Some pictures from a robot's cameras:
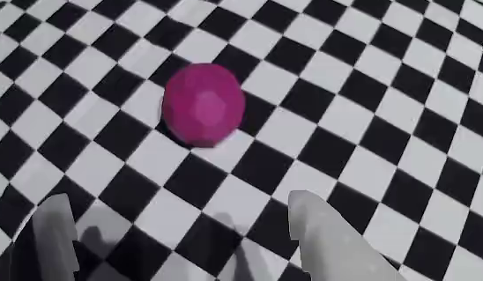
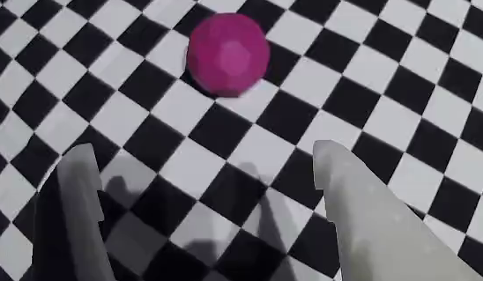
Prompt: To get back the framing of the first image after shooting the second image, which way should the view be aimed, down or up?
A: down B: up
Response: B

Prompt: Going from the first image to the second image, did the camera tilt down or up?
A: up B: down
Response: B

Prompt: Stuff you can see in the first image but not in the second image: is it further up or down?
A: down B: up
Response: B

